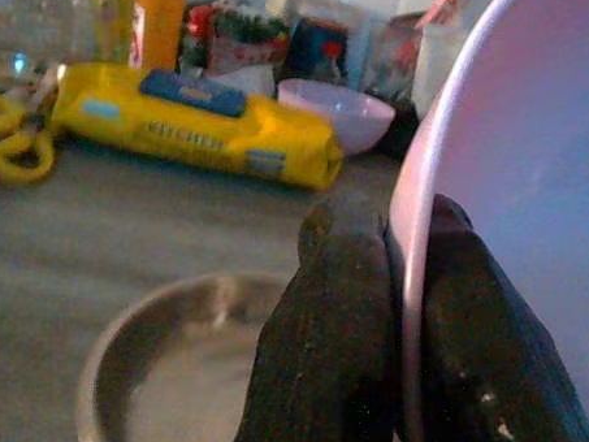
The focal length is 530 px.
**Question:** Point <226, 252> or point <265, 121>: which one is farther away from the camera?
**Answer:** point <265, 121>

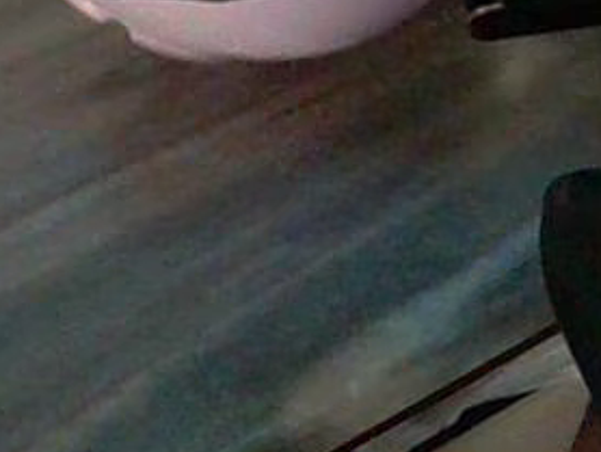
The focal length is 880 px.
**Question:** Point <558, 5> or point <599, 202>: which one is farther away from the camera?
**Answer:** point <558, 5>

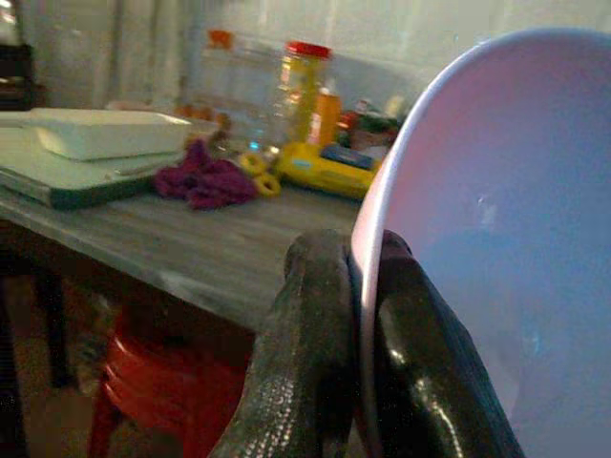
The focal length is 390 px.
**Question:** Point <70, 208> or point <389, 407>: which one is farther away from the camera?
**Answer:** point <70, 208>

